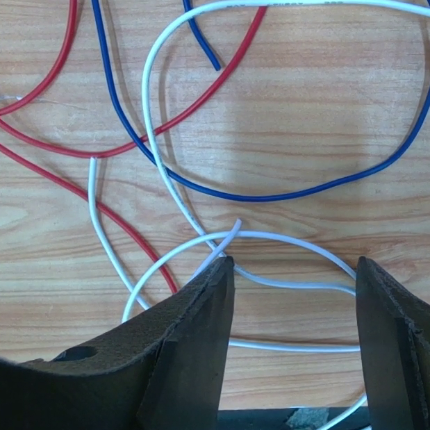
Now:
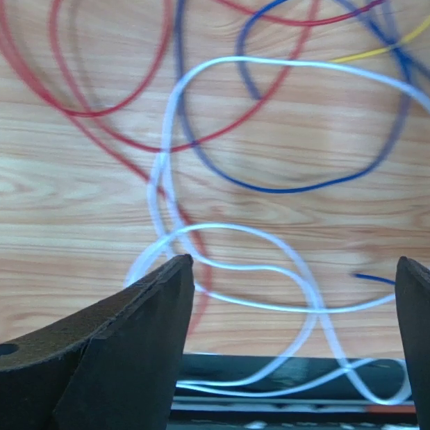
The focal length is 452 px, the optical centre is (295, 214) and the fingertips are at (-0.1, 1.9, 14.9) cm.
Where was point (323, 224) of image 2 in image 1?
[334, 237]
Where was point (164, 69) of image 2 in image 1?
[85, 38]
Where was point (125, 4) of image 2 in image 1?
out of view
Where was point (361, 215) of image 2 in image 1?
[387, 219]
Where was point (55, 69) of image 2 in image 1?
out of view
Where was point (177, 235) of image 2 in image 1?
[137, 266]
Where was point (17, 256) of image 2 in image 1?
out of view
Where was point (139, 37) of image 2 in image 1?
out of view
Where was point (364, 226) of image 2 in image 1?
[392, 234]
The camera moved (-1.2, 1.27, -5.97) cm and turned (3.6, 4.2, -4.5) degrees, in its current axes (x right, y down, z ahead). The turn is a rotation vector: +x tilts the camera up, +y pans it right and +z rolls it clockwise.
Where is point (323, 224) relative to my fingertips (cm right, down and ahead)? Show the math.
In image 1: (334, 237)
Lens distortion: small
Without the rotation = (334, 237) rotated by (-3.6, -4.2, 4.5) degrees = (298, 267)
Parallax in y = 267 - 224 = 43 px
Pixels from centre = 267 - 214 = 53 px
Depth = (focal length × move down - pixels from centre × move ahead) / parallax = (452 × 1.27 - 53 × (-5.97)) / 43 = (574.04 - (-316.41)) / 43 = 890.45 / 43 = 20.7 cm
Right of the camera = (x - centre x) × depth / focal length = (323 - 295) × 20.7 / 452 = 1.3 cm
Down from the camera = (y - centre y) × depth / focal length = (224 - 214) × 20.7 / 452 = 0.5 cm
Offset = (right, down, depth) - fingertips = (1.3, 0.5, 20.7) - (-0.1, 1.9, 14.9) = (1.4, -1.4, 5.8) cm
Between the fingers? no
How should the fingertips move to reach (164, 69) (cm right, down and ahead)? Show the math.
In image 1: (85, 38)
Lens distortion: small
Without the rotation = (85, 38) rotated by (-3.6, -4.2, 4.5) degrees = (63, 47)
Parallax in x = 63 - 164 = -101 px
Pixels from centre = 63 - 295 = -232 px
Depth = (focal length × move right - pixels from centre × move ahead) / parallax = (452 × (-1.2) - (-232) × (-5.97)) / (-101) = (-542.4 - 1385.04) / (-101) = -1927.44 / (-101) = 19.1 cm
Right of the camera = (x - centre x) × depth / focal length = (164 - 295) × 19.1 / 452 = -5.5 cm
Down from the camera = (y - centre y) × depth / focal length = (69 - 214) × 19.1 / 452 = -6.1 cm
Offset = (right, down, depth) - fingertips = (-5.5, -6.1, 19.1) - (-0.1, 1.9, 14.9) = (-5.4, -8.0, 4.2) cm
Between the fingers? no
